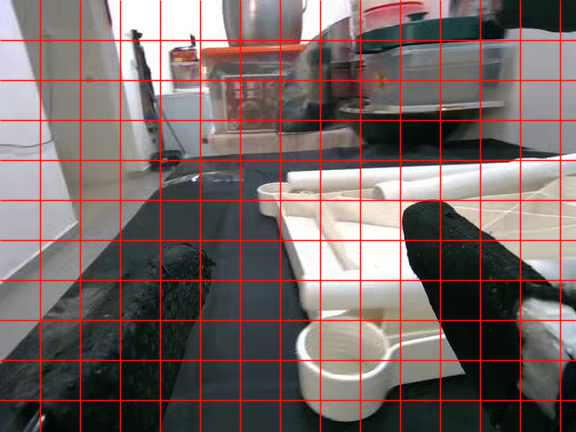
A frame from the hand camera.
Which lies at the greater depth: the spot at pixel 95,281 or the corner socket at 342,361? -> The spot at pixel 95,281.
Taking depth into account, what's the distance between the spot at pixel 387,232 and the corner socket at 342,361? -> 22.7 cm.
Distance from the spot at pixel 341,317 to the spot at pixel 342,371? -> 3.3 cm.
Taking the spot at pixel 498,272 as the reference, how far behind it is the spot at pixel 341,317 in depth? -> 17.4 cm.
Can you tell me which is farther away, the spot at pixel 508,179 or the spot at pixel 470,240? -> The spot at pixel 508,179.
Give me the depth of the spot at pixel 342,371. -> 23.3 cm.
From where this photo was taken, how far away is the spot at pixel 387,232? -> 43.3 cm.
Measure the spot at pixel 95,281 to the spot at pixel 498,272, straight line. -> 38.8 cm.
